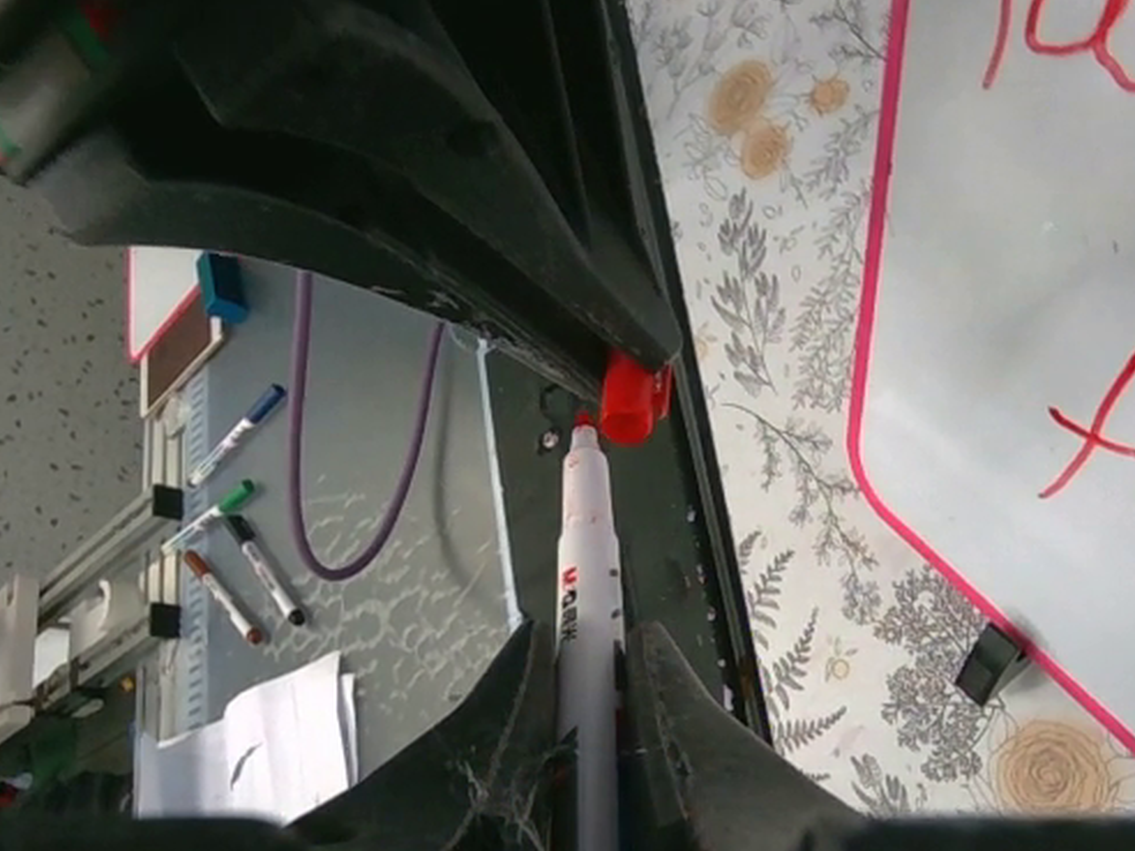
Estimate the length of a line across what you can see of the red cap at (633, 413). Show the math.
Physical size ≈ 1.7 cm
Edge pixels: (629, 443), (640, 365)
Size in pixels = √((640 − 629)² + (443 − 365)²) = 79 px
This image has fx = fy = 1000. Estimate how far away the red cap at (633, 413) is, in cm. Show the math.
Distance from the camera = focal length × physical size / size in pixels = 1000 × 1.7 / 79 = 21.5 cm
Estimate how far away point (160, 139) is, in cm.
14.2
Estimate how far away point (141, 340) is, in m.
0.971
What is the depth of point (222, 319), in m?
0.853
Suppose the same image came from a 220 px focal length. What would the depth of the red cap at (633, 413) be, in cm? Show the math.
Distance from the camera = focal length × physical size / size in pixels = 220 × 1.7 / 79 = 4.7 cm
